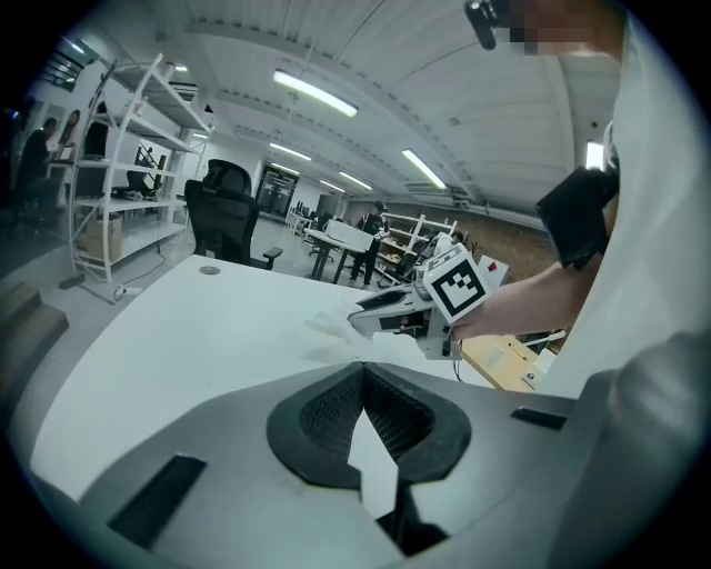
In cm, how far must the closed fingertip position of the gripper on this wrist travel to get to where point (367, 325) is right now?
13.1

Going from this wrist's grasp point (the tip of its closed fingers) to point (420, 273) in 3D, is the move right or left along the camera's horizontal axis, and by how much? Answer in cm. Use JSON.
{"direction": "right", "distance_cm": 8.7}

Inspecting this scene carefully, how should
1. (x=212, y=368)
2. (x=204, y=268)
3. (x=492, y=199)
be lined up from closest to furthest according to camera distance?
(x=212, y=368) → (x=204, y=268) → (x=492, y=199)

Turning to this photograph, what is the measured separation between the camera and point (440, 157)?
228.9 centimetres

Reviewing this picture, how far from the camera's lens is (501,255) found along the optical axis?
9.222 feet

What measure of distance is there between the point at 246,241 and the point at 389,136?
10.695ft

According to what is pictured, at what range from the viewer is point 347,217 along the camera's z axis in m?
6.14

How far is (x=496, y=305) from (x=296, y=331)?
34.4 cm

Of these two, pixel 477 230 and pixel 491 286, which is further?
pixel 477 230

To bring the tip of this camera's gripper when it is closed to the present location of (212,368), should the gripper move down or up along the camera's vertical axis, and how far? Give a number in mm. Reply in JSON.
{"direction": "down", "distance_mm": 62}

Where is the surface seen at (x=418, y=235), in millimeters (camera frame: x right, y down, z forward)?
(1561, -1233, 4176)

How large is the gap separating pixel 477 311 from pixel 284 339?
1.032 ft

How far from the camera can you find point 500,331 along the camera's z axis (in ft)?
0.66

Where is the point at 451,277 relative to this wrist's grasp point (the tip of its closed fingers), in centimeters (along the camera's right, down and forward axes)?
(10.0, -5.9, 7.0)

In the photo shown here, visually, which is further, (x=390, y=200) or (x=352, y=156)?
(x=390, y=200)

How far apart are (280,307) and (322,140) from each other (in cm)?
478.2

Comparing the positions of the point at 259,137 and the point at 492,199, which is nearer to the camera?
the point at 492,199

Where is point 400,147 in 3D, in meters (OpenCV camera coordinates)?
(0.834, -2.689, 2.769)

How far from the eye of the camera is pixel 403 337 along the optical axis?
45.8cm

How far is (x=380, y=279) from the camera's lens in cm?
405.0

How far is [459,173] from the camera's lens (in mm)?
2576

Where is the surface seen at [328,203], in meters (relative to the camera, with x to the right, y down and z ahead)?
(-0.871, -2.257, 4.551)

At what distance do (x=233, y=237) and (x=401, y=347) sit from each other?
965mm

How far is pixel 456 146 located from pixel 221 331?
11.181 ft

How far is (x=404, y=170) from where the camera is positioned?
12.201 ft

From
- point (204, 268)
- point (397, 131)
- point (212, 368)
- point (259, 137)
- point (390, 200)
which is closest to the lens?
point (212, 368)

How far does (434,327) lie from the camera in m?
0.20
